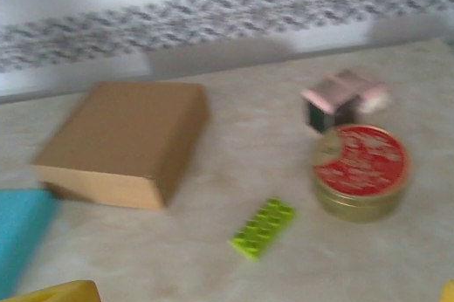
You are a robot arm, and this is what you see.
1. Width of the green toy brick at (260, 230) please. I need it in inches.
roughly 1.2 in
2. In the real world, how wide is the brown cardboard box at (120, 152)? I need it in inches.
Just about 6.3 in.
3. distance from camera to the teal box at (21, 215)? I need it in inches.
Somewhere near 13.7 in.
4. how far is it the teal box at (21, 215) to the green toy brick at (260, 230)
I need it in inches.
Somewhere around 9.7 in.
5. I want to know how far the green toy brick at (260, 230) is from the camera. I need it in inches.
Looks like 12.8 in.
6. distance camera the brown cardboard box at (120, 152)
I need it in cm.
36.1 cm.
